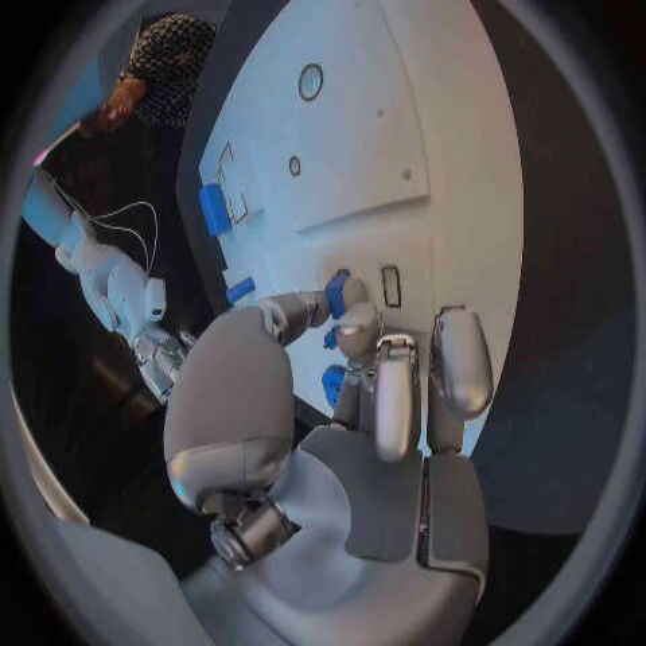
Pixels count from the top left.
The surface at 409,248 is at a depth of 9.7 centimeters.
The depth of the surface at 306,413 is 39.6 centimeters.
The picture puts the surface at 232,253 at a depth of 26.9 centimeters.
